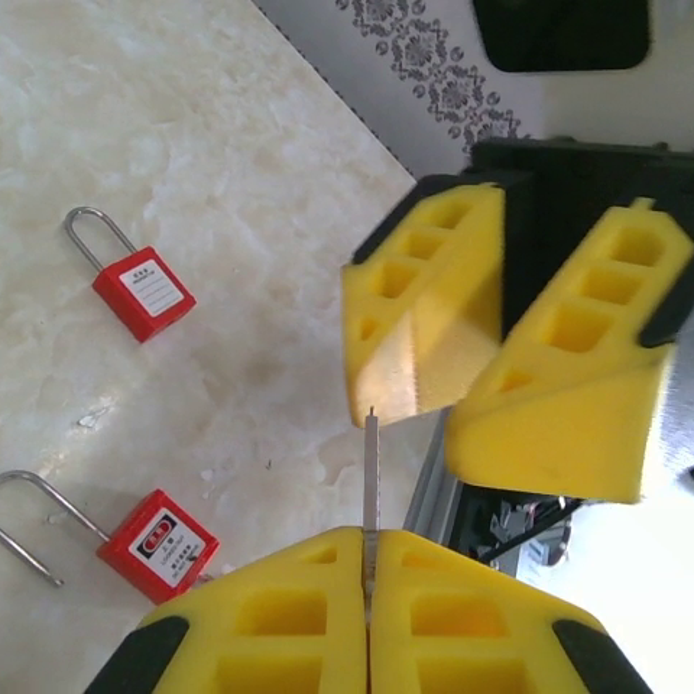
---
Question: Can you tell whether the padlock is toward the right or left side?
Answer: left

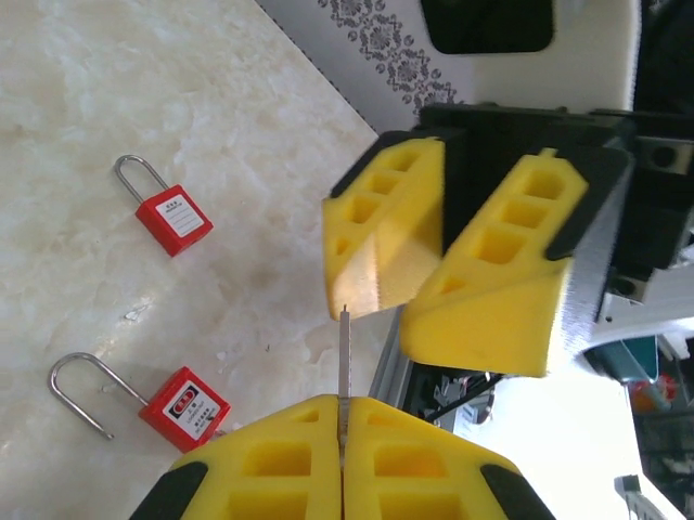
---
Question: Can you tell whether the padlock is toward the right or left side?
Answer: left

